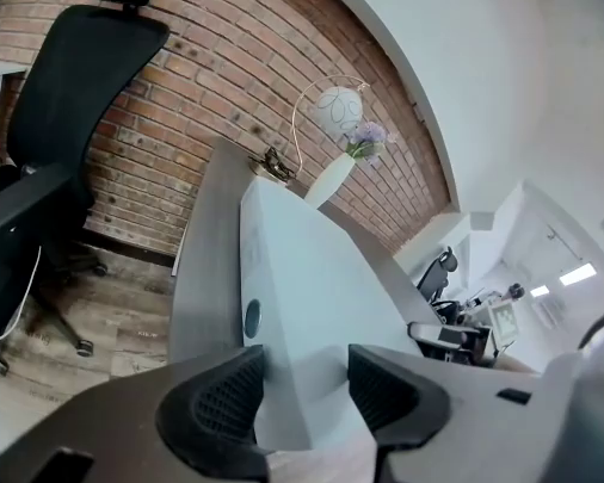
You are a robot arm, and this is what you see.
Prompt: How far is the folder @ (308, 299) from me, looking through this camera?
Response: Approximately 11.7cm

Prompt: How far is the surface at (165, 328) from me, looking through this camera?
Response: Approximately 66.9cm

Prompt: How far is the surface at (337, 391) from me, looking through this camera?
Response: Approximately 8.2cm

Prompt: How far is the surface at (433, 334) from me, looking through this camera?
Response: Approximately 18.9cm

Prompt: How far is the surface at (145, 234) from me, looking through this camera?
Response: Approximately 74.6cm

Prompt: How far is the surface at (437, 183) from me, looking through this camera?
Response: Approximately 115.7cm

